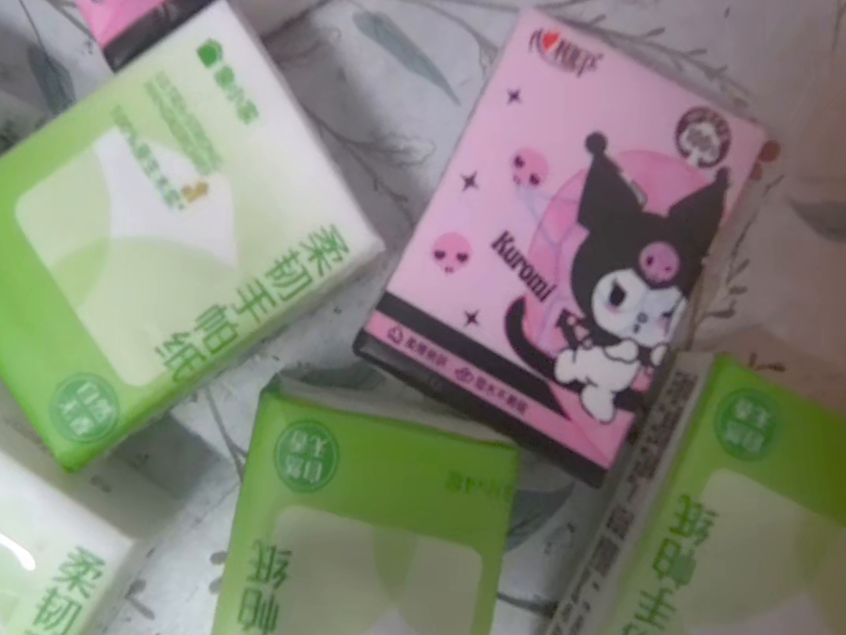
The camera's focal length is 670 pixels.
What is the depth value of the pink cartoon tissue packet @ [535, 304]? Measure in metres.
~0.125 m
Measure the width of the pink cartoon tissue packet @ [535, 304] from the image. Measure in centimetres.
~5.2 cm
